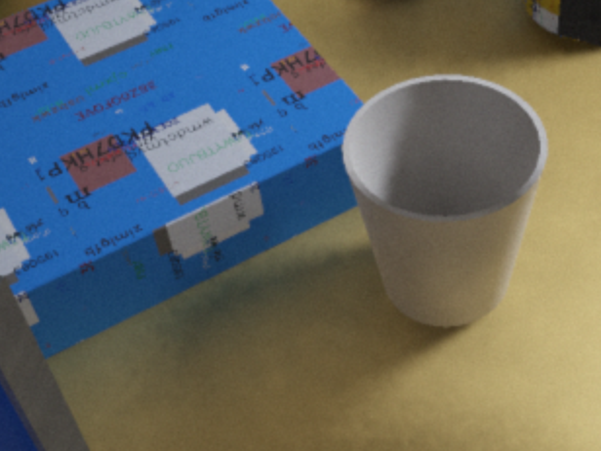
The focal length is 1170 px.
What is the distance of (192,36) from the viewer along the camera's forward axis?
61.9 centimetres

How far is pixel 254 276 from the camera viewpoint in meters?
0.57

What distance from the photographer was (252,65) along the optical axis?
60.0 cm

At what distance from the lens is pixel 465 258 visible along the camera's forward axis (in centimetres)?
49.0

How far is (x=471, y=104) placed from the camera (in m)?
0.52

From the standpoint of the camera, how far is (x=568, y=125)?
61.8 cm

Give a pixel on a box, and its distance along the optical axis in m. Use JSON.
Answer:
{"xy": [75, 147], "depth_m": 0.574}

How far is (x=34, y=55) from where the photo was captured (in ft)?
2.04

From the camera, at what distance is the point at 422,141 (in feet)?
1.77

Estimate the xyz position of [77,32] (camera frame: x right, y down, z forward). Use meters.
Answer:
(-0.118, -0.102, 0.631)
